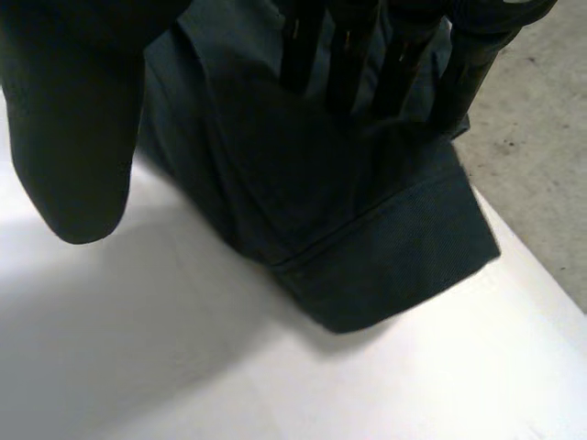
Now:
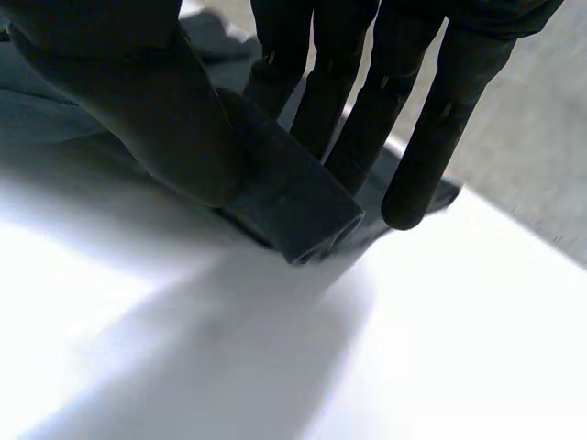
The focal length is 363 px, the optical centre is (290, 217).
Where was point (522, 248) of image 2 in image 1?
[540, 290]
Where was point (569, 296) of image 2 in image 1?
[573, 346]
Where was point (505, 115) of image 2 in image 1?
[561, 159]
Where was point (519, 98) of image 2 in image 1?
[580, 145]
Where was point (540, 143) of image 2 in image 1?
out of view
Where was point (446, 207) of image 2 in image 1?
hidden
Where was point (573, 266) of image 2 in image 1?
[584, 319]
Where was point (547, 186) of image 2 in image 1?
[580, 237]
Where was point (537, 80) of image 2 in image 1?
out of view
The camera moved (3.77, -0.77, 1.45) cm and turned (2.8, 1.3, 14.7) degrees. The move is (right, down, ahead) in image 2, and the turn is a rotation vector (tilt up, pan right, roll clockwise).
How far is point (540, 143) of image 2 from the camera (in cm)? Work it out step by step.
Same point in image 1: out of view, so can't triangulate
Estimated depth ≈ 49.0 cm
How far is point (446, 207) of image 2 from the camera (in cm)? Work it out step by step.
Same point in image 1: hidden, so can't triangulate
Estimated depth ≈ 47.3 cm
